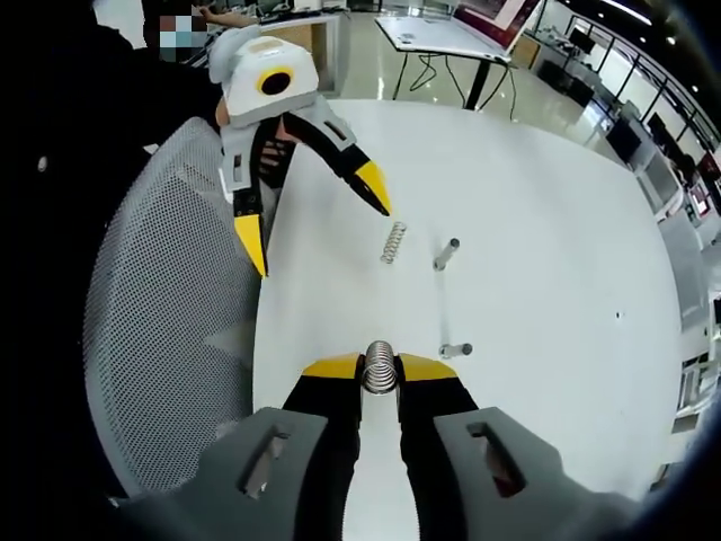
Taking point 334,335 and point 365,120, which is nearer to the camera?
point 334,335

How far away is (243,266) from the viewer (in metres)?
0.28

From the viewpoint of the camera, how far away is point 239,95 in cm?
12.1

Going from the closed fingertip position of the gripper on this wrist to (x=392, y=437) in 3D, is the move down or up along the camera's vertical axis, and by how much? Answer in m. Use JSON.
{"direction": "down", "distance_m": 0.126}

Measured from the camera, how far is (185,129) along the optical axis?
0.17 m

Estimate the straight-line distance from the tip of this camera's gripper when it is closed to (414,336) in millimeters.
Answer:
136

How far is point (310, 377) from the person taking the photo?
8.9cm

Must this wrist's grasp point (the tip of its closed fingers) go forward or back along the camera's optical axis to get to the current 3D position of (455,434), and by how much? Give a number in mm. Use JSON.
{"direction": "back", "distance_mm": 76}

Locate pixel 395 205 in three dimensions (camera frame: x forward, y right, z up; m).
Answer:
(0.330, 0.037, 0.075)

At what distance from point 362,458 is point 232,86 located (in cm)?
34.7

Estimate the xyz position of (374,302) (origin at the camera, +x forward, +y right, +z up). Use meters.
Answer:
(0.267, 0.006, -0.049)

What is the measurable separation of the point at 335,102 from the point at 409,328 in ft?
1.63

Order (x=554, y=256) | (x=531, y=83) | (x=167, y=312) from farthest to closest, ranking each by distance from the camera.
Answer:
(x=531, y=83) → (x=554, y=256) → (x=167, y=312)

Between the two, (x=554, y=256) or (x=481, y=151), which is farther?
(x=481, y=151)

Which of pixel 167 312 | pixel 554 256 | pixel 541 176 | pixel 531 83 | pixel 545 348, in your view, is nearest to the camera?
pixel 167 312

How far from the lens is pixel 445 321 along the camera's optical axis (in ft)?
0.85

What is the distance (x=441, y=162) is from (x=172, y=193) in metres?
0.40

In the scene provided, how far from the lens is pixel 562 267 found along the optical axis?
0.30 meters

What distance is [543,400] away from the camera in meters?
0.21

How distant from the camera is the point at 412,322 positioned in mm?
258

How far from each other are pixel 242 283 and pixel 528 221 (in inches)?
17.69

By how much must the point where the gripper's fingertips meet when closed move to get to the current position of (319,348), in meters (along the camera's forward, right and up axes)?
(0.115, -0.058, -0.035)

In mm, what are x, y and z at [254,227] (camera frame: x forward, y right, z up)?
(166, -88, 24)

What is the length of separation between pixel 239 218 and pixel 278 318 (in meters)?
0.13

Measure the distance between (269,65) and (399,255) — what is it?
0.808ft

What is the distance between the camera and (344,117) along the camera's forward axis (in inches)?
16.90
